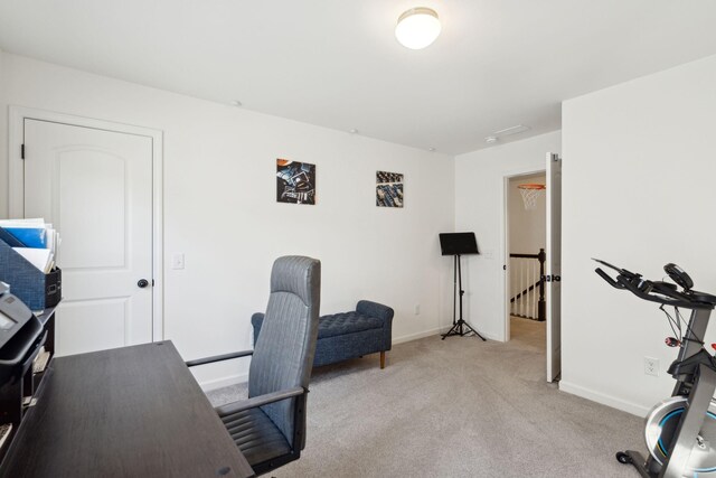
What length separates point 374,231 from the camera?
13.1ft

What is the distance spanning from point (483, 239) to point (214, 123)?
340cm

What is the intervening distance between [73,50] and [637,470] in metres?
4.13

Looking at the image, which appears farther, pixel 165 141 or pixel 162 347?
pixel 165 141

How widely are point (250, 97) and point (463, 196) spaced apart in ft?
10.0

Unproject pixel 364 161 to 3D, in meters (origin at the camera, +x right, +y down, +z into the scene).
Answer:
(0.07, -0.89, 3.90)

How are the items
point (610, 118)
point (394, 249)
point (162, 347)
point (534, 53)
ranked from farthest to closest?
point (394, 249)
point (610, 118)
point (534, 53)
point (162, 347)

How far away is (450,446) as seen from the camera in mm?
2102

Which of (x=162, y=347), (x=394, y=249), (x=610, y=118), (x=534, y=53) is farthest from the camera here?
(x=394, y=249)

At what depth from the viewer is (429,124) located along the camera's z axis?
3475 millimetres

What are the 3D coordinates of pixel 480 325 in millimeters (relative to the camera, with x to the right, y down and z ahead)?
(1625, 1143, 4512)

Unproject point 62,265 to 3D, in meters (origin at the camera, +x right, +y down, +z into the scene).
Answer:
(-2.03, 0.18, 2.33)

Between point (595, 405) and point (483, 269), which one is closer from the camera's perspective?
point (595, 405)

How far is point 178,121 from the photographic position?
9.02 ft

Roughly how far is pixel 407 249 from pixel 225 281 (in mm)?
2240

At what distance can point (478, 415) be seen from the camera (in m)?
2.46

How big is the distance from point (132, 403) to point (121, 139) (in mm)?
2155

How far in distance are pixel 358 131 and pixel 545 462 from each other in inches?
126

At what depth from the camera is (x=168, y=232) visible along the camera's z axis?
271 cm

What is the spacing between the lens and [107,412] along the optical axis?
1.06m

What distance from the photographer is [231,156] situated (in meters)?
2.99

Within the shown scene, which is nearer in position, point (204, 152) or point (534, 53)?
point (534, 53)

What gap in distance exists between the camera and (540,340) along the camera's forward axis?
4227 millimetres
